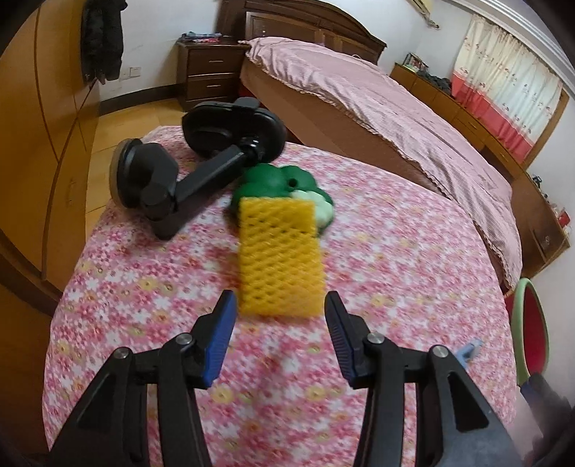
> What's the distance from my viewpoint to the floral cloth seen at <378, 260>?
1: 206 mm
2: 491 mm
3: 318 mm
4: 133 mm
1: 206 mm
> What's the distance from my viewpoint to the green toy seen at <277, 179>?
1: 200 mm
2: 318 mm
3: 803 mm
4: 505 mm
1: 200 mm
> What's the distance from my viewpoint to the spot at <202, 173>?
1: 160 mm
2: 74 mm
1: 160 mm
> What's the distance from my viewpoint to the spot at <266, 94>?
1: 7354 mm
2: 2143 mm
3: 3969 mm
4: 1157 mm
4: 1157 mm
